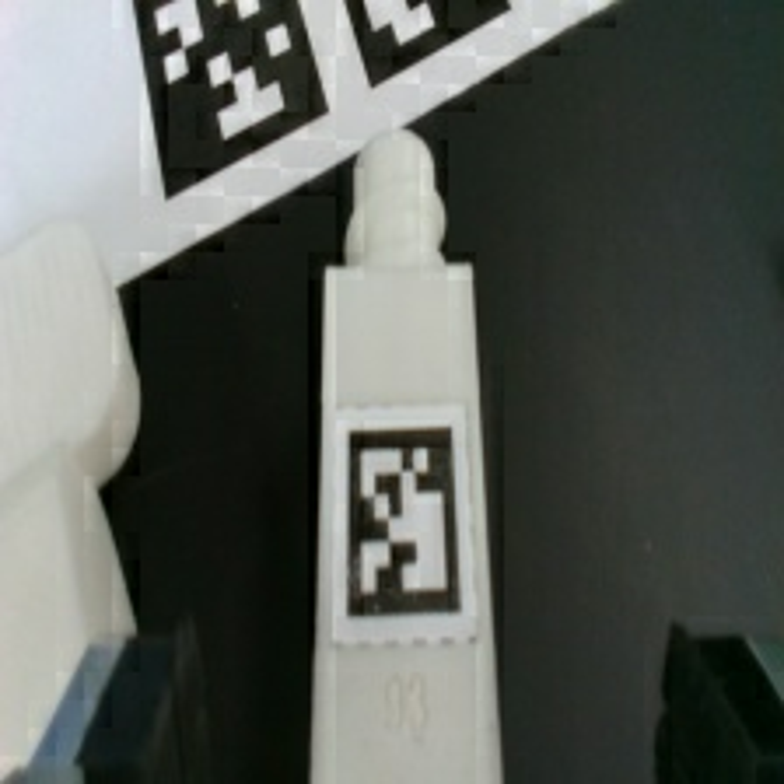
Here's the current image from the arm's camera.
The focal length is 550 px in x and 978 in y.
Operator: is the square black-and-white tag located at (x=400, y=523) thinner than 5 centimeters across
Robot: yep
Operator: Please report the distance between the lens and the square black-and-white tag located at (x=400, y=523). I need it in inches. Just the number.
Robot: 3.9
